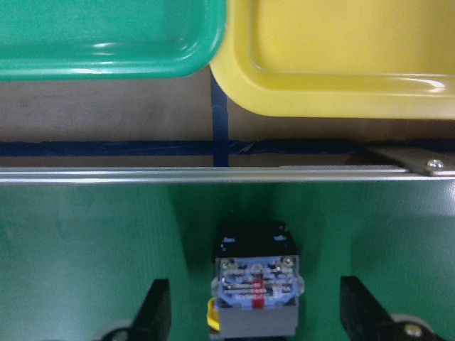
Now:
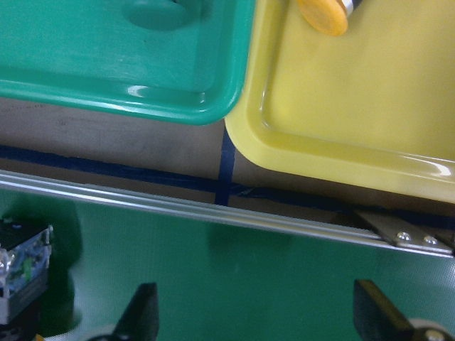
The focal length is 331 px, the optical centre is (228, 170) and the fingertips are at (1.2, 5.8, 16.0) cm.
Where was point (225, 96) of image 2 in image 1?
[207, 35]
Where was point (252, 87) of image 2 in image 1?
[235, 21]
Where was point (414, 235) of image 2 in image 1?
[445, 161]
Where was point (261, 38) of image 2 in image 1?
out of view
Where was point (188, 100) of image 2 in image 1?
[164, 50]
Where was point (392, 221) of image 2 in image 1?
[413, 151]
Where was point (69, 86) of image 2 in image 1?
[20, 56]
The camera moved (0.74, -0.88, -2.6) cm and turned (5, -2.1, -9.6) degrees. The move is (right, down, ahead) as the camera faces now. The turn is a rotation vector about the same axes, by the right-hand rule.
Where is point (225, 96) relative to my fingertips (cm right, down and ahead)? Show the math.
Same point in image 1: (207, 35)
Lens distortion: small
Corrected for the turn = (207, 35) rotated by (-5, 2.1, 9.6) degrees = (239, 67)
Parallax in y = 67 - 96 = -29 px
Pixels from centre = 67 - 170 = -103 px
Depth = (focal length * move down - pixels from centre * move ahead) / parallax = (331 * (-0.88) - (-103) * (-2.6)) / (-29) = (-291.28 - 267.8) / (-29) = -559.08 / (-29) = 19.3 cm
Right of the camera = (x - centre x) * depth / focal length = (225 - 228) * 19.3 / 331 = -0.2 cm
Down from the camera = (y - centre y) * depth / focal length = (96 - 170) * 19.3 / 331 = -4.3 cm
Offset = (right, down, depth) - fingertips = (-0.2, -4.3, 19.3) - (1.2, 5.8, 16.0) = (-1.4, -10.1, 3.3) cm
If I closed now, would that point be between the fingertips? no
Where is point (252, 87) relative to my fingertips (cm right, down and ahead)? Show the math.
Same point in image 1: (235, 21)
Lens distortion: small
Corrected for the turn = (235, 21) rotated by (-5, 2.1, 9.6) degrees = (268, 58)
Parallax in y = 58 - 87 = -29 px
Pixels from centre = 58 - 170 = -112 px
Depth = (focal length * move down - pixels from centre * move ahead) / parallax = (331 * (-0.88) - (-112) * (-2.6)) / (-29) = (-291.28 - 291.2) / (-29) = -582.48 / (-29) = 20.1 cm
Right of the camera = (x - centre x) * depth / focal length = (252 - 228) * 20.1 / 331 = 1.5 cm
Down from the camera = (y - centre y) * depth / focal length = (87 - 170) * 20.1 / 331 = -5.0 cm
Offset = (right, down, depth) - fingertips = (1.5, -5.0, 20.1) - (1.2, 5.8, 16.0) = (0.3, -10.8, 4.1) cm
If I closed now, would that point be between the fingertips? no
